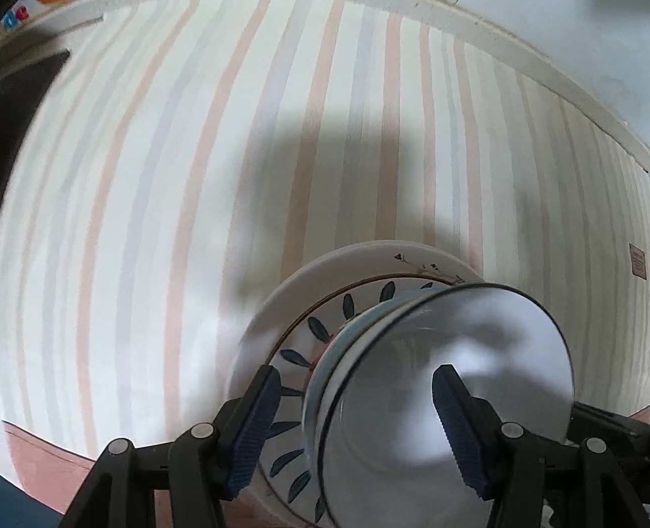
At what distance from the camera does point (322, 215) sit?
22.4 cm

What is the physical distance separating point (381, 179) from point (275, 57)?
6.19 inches

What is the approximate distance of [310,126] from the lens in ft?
0.76

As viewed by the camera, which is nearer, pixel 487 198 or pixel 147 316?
pixel 147 316

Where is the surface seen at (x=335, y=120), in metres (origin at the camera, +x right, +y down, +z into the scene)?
(0.007, -0.118, 0.233)

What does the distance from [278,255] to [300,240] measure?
0.062ft

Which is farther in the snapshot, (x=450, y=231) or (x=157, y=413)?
(x=450, y=231)

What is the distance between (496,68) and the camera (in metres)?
0.27

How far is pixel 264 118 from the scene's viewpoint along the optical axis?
0.745 ft

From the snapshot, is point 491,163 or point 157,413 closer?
point 157,413

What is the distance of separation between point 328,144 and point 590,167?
1.180ft

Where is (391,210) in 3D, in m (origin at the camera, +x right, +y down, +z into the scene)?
(0.051, -0.042, 0.231)

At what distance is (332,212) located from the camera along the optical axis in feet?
0.74

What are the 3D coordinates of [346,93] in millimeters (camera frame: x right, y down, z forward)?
(15, -149, 238)

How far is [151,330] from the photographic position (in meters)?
0.20

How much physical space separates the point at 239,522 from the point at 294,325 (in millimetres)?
189

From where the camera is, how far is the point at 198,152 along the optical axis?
217 mm

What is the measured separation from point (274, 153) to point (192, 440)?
0.20 m

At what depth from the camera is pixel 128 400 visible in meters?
0.19

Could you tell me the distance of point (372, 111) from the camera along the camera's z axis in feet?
0.78

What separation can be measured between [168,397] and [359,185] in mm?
217
